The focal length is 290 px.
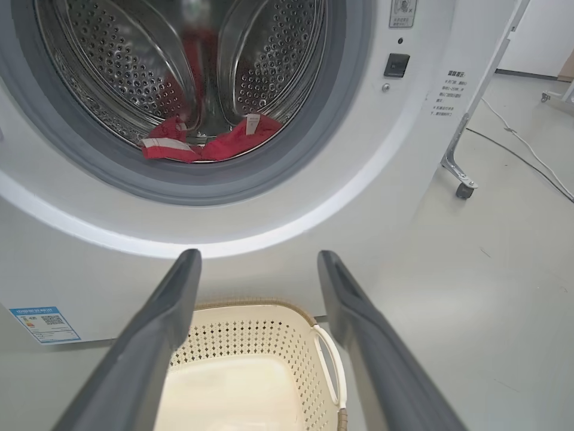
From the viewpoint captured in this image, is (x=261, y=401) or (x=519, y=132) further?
(x=519, y=132)

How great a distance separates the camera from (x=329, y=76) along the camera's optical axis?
27.4cm

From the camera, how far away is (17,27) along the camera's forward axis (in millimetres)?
186

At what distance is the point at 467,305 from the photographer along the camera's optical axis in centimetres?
64.8

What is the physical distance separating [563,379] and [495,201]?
0.57 m

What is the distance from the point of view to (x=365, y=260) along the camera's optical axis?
1.475ft

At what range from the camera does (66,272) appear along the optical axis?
332 millimetres

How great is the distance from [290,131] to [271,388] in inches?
15.19

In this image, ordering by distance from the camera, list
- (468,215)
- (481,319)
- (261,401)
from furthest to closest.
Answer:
(468,215) > (481,319) > (261,401)

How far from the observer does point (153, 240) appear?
346mm

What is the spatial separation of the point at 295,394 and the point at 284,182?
12.89 inches

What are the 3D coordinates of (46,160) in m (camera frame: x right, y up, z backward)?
(-0.228, 0.052, -0.253)

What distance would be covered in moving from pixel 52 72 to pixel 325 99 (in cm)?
25.4

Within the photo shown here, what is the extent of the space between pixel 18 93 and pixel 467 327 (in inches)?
30.42

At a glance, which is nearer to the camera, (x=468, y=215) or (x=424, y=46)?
(x=424, y=46)

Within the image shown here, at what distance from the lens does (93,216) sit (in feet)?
1.00

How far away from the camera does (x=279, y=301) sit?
1.379 ft

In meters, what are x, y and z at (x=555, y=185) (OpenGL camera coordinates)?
(0.986, 0.109, -1.099)

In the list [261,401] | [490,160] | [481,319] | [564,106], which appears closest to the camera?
[261,401]

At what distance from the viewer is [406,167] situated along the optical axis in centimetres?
33.9

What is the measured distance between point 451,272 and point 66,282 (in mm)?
765

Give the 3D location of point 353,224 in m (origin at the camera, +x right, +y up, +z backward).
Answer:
(0.086, -0.012, -0.385)

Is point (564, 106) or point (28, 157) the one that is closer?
point (28, 157)
